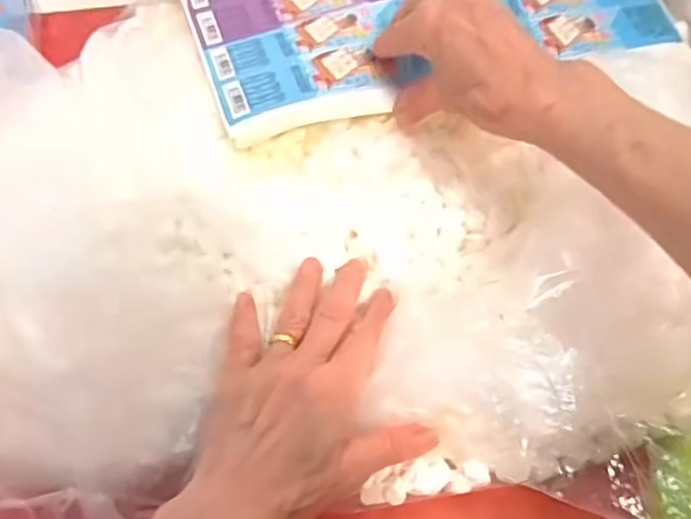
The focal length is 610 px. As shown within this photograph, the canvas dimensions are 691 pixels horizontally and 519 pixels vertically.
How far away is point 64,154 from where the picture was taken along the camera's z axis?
360 millimetres

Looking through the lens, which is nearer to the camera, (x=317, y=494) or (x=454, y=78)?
(x=317, y=494)

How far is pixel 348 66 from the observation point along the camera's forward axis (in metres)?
0.422

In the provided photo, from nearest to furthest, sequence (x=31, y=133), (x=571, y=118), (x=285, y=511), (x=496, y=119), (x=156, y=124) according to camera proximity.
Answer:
1. (x=285, y=511)
2. (x=571, y=118)
3. (x=496, y=119)
4. (x=31, y=133)
5. (x=156, y=124)

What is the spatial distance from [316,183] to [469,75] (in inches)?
4.44

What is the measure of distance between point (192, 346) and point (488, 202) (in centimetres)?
19.4

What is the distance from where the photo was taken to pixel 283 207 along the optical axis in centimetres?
38.5

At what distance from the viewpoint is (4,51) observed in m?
0.373

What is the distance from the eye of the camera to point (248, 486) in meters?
0.262

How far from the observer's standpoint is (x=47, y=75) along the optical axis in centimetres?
40.6

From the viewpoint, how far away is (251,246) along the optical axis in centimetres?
37.2

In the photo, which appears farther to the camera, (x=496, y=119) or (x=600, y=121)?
(x=496, y=119)

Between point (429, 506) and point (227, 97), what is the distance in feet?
0.928

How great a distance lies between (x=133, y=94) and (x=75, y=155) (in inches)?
2.80

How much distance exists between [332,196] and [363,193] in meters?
0.020

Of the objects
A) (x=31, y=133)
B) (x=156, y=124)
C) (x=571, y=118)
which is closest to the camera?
(x=571, y=118)

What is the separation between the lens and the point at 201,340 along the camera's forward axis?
1.110 feet

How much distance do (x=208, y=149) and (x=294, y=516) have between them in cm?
23.1

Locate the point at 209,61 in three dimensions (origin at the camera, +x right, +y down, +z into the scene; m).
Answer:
(-0.090, -0.131, 0.444)

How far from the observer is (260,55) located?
441 mm

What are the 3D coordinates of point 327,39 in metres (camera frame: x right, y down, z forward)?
(-0.011, -0.147, 0.442)

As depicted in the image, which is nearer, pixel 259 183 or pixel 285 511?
pixel 285 511

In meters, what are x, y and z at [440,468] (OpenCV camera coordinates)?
(0.052, 0.115, 0.323)
